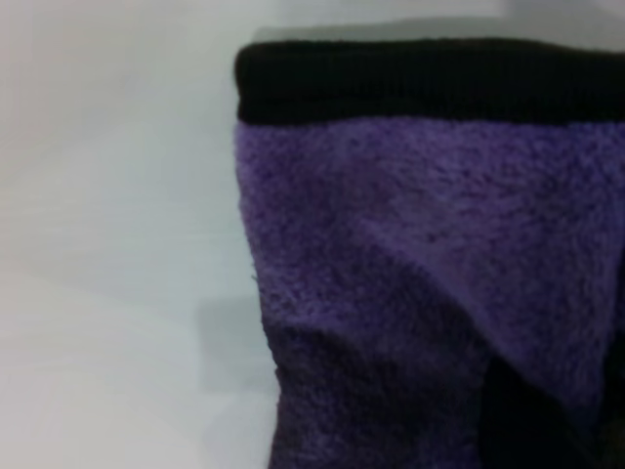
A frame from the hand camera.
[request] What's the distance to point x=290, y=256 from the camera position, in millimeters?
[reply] 126 millimeters
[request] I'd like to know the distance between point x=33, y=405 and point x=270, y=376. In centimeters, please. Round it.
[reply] 6 centimeters
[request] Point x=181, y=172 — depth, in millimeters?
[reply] 121 millimeters
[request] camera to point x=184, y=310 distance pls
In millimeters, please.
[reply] 132 millimeters
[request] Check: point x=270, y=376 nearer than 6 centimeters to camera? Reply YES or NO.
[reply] NO
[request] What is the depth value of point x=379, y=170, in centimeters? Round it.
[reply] 12 centimeters
